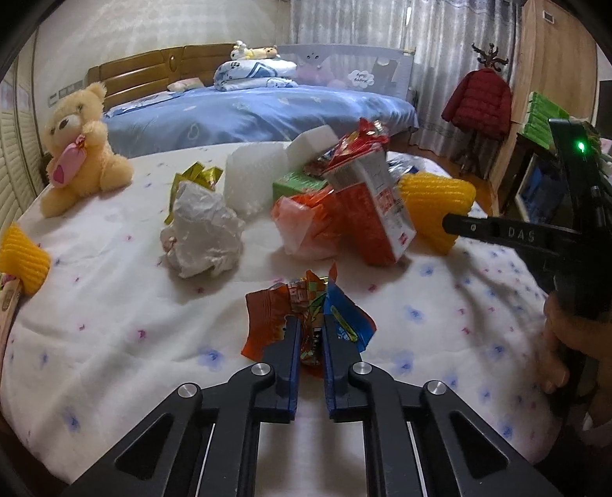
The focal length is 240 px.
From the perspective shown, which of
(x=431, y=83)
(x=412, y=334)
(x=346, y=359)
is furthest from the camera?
(x=431, y=83)

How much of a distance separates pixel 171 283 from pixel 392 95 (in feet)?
6.412

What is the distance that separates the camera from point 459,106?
1553 millimetres

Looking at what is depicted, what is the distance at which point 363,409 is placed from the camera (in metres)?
0.061

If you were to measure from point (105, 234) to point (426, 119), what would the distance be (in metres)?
2.574

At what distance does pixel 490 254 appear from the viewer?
0.215 metres

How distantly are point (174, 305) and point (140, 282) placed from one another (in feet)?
0.141

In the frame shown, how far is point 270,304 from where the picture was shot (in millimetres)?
121

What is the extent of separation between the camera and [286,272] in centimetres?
17.7

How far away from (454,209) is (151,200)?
1.059 ft

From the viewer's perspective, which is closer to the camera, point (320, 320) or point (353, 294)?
point (320, 320)

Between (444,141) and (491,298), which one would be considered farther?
(444,141)

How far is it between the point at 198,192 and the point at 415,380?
179 mm

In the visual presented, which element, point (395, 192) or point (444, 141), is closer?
point (395, 192)

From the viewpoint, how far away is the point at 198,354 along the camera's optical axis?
0.400 feet

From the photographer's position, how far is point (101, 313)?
132 mm

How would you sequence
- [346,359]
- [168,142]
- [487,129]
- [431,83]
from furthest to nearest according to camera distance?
[431,83], [487,129], [168,142], [346,359]

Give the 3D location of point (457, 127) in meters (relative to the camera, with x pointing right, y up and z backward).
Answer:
(1.333, 1.110, -1.703)

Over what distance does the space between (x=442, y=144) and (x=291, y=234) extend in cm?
251.9

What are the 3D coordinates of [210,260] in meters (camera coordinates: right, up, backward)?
(-0.065, -0.007, -0.158)

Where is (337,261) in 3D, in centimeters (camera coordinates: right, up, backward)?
(2.4, -1.0, -19.0)

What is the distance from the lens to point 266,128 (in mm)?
506

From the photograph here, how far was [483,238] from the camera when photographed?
0.547 feet
